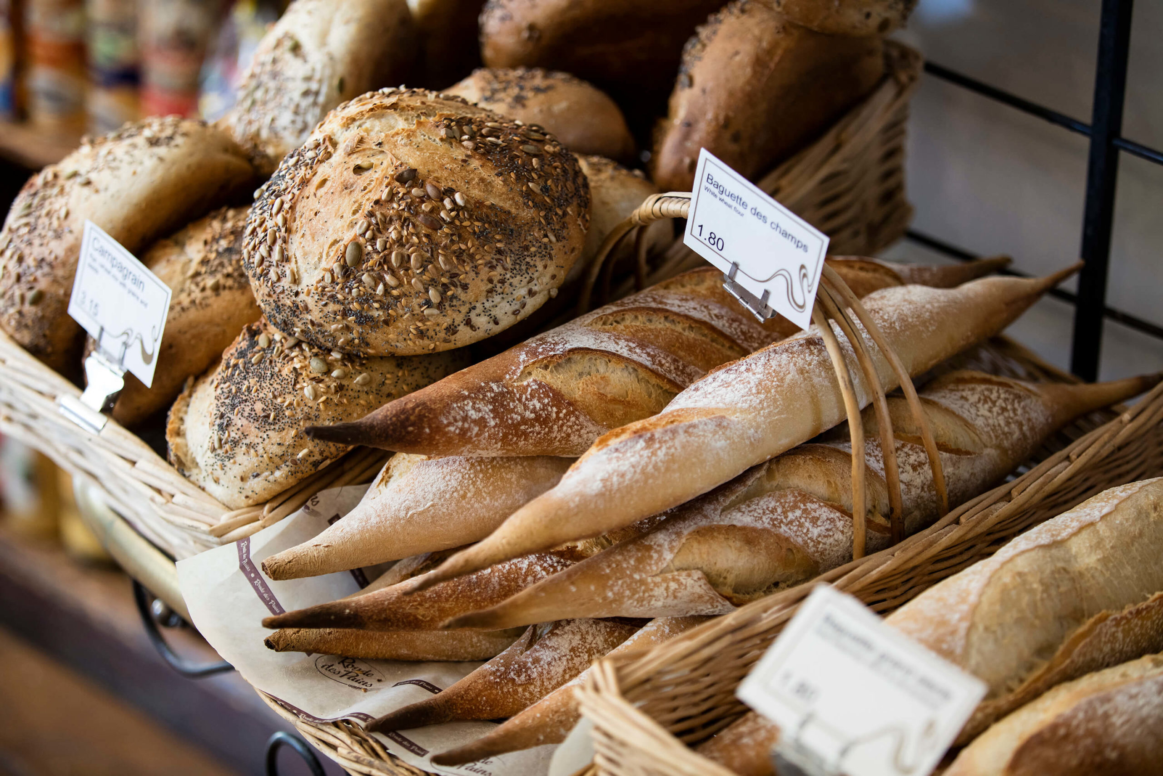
### Guess how far the price tag card located at 755,240 is from the lens. (Unit: centimeters) Answer in JSON.
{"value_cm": 71.8}

### I want to know how far pixel 625,329 is from the camera. (Unit: centimeters) Answer in JSON.
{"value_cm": 83.2}

### Where along the depth axis is the sunflower seed loaf located at 415,226, counting from the camera? (Unit: centimeters) Answer in JSON.
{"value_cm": 78.8}

### Let me know how far beyond pixel 409,607 the metal clip on tag located at 96,390 sits along the viewing direction. (Unit: centimeters) Answer in JSON.
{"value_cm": 17.6}

